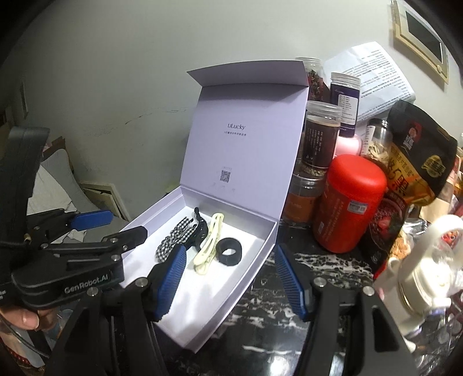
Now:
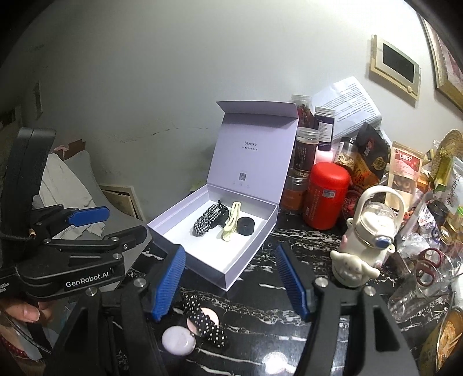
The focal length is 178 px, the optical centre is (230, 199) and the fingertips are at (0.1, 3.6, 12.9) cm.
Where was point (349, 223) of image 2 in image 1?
[390, 267]
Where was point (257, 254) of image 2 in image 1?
[244, 297]
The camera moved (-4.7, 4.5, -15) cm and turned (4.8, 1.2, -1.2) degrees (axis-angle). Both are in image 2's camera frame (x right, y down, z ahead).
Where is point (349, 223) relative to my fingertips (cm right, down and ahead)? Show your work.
Match in image 1: (390, 267)
Lens distortion: too large to triangulate
Depth by eye ≈ 26.9 cm
Right of the camera ≈ 21.7 cm
Down from the camera ≈ 4.3 cm
Offset = (right, down, depth) - fingertips = (21.7, 4.3, 26.9) - (0.1, 3.6, 12.9) = (21.6, 0.7, 14.0) cm
Between the fingers? no
